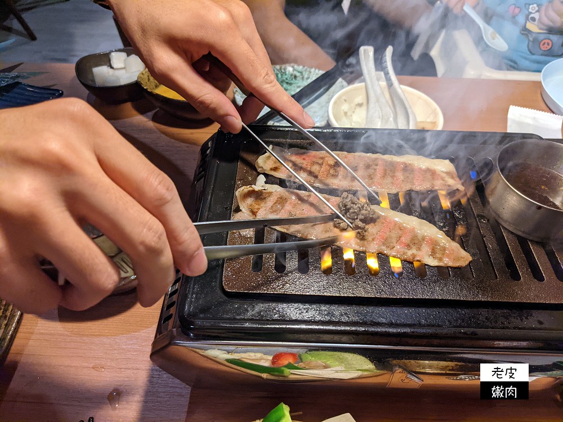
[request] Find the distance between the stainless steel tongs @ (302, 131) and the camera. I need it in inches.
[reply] Roughly 14.7 in from the viewpoint.
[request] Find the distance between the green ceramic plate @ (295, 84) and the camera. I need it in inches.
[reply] Roughly 20.8 in from the viewpoint.
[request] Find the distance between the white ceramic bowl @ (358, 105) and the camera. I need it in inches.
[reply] Roughly 19.6 in from the viewpoint.
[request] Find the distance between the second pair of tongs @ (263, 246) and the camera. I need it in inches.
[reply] Roughly 11.6 in from the viewpoint.
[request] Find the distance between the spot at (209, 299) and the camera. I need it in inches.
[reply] Roughly 11.8 in from the viewpoint.
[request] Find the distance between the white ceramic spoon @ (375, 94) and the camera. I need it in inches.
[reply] Roughly 19.1 in from the viewpoint.
